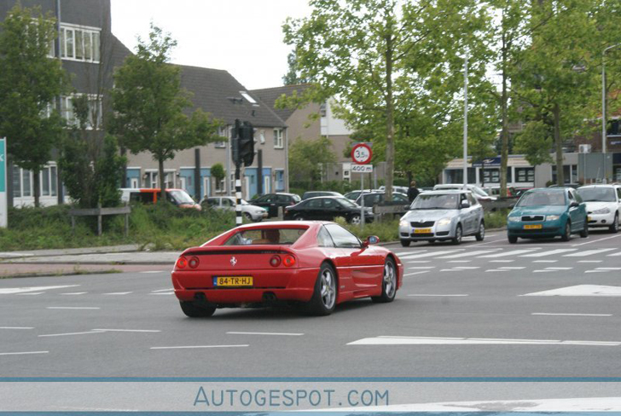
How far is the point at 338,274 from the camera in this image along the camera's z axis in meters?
14.0

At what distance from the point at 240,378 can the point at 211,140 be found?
46.3 metres

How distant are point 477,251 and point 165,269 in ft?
30.0

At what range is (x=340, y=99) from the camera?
41.7 metres

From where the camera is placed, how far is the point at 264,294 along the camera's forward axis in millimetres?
13297

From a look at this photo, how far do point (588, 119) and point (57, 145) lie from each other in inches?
1176

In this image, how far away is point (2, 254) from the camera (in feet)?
99.1

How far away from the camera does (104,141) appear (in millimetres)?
34438

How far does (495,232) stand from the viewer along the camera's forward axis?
140 feet

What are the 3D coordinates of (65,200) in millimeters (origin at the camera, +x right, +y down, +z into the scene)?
(-12417, -367, 54750)

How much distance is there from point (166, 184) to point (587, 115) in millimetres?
27054

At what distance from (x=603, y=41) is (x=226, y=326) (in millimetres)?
45557

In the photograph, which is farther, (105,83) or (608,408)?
(105,83)

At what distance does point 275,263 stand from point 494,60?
37.9 m

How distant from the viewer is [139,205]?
38.3 meters

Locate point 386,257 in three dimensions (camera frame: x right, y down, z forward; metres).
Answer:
(1.11, 0.71, 15.67)

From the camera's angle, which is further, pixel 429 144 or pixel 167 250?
pixel 429 144

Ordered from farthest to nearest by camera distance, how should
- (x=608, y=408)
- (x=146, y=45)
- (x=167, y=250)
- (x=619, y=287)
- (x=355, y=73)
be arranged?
1. (x=146, y=45)
2. (x=355, y=73)
3. (x=167, y=250)
4. (x=619, y=287)
5. (x=608, y=408)

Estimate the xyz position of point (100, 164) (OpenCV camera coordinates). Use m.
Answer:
(-6.71, -1.40, 34.53)

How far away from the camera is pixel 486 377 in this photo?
8.52 m

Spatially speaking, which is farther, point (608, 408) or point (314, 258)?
point (314, 258)

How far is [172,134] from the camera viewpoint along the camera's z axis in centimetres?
5256

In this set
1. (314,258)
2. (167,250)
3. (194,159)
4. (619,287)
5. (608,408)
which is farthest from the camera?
(194,159)
